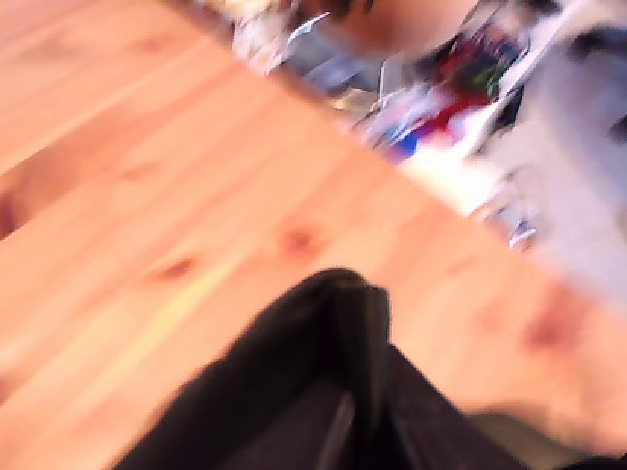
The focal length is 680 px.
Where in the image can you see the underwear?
(305, 375)

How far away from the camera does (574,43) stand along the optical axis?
2.705m

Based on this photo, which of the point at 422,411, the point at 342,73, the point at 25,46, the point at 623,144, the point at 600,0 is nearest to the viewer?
the point at 422,411

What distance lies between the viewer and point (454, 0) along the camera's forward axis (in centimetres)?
83.1

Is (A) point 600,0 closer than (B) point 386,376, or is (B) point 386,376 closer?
(B) point 386,376

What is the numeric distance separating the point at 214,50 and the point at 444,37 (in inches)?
12.44

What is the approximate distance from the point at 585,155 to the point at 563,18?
589 millimetres

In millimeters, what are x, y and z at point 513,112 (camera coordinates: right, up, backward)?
(566, 346, -1904)

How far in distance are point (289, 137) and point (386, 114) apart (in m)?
0.433

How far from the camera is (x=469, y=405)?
559 mm

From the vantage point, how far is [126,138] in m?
0.627

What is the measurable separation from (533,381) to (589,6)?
9.203 ft

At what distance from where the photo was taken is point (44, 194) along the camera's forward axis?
0.569m

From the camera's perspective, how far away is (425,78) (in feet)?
4.271

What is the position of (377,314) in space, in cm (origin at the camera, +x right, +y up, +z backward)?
(1.0, -1.3, -11.2)

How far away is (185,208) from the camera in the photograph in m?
0.599

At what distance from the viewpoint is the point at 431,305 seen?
0.610 metres

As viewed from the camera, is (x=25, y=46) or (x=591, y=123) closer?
(x=25, y=46)
